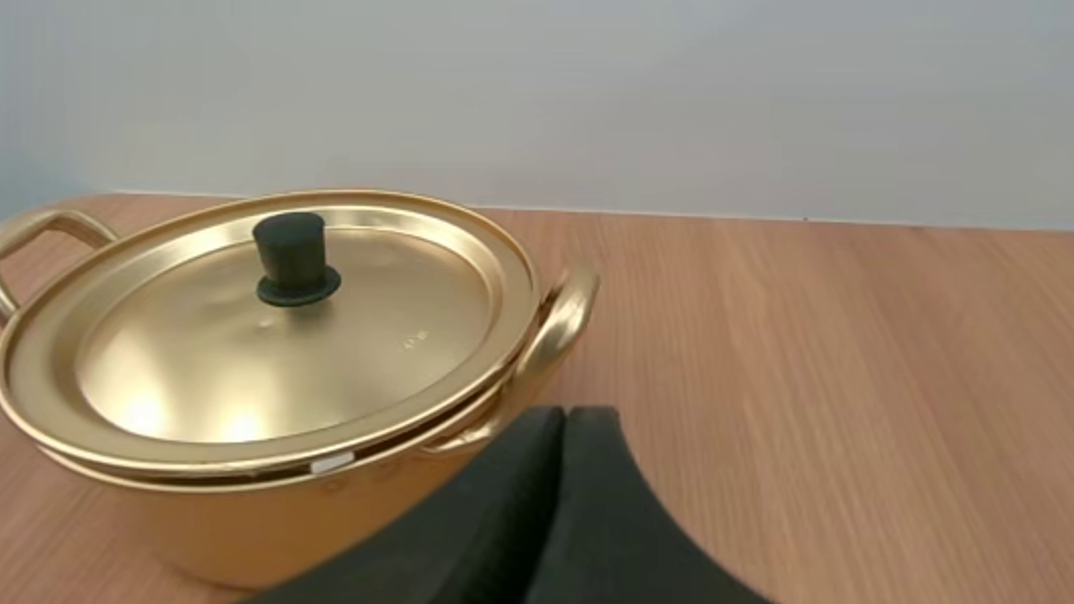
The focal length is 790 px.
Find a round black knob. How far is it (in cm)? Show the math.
Location: (291, 237)
Opposite edges: (293, 212), (300, 303)
Apparent size = √((300 - 293)² + (303 - 212)²) = 91 px
True size ≈ 3.1 cm
Distance = focal length · true size / apparent size = 790 · 3.1 / 91 = 26.9 cm
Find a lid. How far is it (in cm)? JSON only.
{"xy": [279, 332], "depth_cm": 25.0}
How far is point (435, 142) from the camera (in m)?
0.480
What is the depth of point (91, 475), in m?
0.207
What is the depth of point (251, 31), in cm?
44.3
